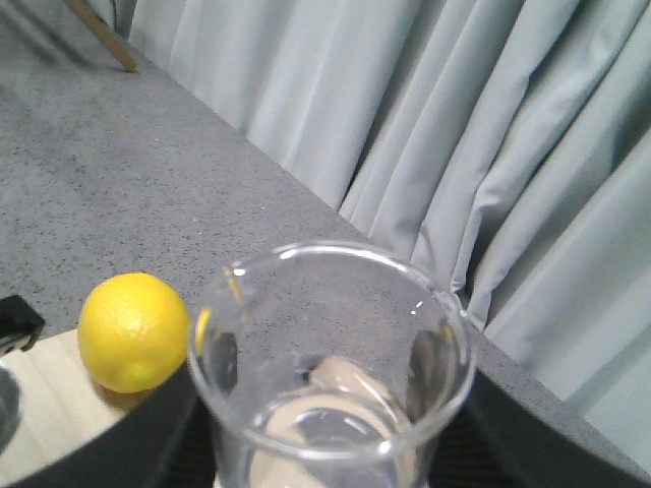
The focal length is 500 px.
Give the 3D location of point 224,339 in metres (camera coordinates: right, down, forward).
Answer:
(-0.021, 0.021, 0.100)

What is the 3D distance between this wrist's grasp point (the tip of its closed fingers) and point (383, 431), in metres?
0.02

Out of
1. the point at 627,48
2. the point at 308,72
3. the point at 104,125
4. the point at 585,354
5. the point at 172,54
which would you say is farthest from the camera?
the point at 172,54

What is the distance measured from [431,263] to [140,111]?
16.87 inches

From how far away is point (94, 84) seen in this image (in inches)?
26.67

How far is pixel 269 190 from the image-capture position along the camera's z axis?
0.63m

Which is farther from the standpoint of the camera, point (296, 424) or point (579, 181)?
point (579, 181)

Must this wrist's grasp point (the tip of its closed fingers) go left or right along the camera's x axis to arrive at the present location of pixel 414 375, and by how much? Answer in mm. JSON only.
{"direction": "right", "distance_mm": 18}

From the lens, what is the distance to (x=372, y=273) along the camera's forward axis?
105mm

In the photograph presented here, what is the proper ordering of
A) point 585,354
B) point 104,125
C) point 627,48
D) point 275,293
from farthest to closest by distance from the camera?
point 104,125, point 585,354, point 627,48, point 275,293

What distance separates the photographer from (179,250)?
476 millimetres

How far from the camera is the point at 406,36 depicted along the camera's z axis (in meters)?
0.56

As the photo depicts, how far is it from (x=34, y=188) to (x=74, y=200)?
0.04 meters

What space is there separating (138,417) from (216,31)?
2.325ft

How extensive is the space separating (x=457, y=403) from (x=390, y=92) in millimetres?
567

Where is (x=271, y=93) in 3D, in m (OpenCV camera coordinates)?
(-0.081, -0.196, 0.699)

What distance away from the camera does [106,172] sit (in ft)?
1.74

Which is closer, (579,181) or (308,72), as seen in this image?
(579,181)

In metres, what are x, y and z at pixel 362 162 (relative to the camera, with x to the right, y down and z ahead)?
(0.043, -0.092, 0.643)

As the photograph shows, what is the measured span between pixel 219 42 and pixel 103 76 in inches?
6.70

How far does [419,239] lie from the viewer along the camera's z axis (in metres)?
0.60

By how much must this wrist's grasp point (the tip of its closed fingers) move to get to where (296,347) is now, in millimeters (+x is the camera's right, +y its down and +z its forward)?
(-8, -5, 1)

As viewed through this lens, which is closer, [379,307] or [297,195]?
[379,307]

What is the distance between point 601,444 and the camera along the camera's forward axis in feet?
1.61

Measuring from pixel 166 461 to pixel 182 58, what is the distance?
783mm

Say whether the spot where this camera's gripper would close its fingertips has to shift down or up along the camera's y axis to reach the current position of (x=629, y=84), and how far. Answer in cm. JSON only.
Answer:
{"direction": "up", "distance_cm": 15.4}

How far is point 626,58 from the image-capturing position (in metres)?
0.41
